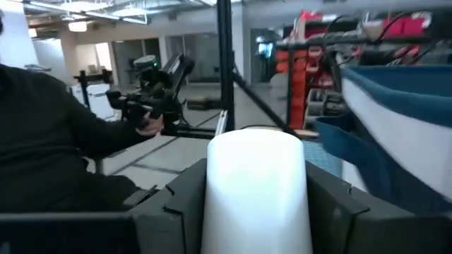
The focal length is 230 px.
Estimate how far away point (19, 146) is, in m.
0.467
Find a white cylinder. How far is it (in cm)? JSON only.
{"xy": [256, 212], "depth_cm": 7.6}
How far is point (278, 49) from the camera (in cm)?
252.7
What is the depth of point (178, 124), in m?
0.863
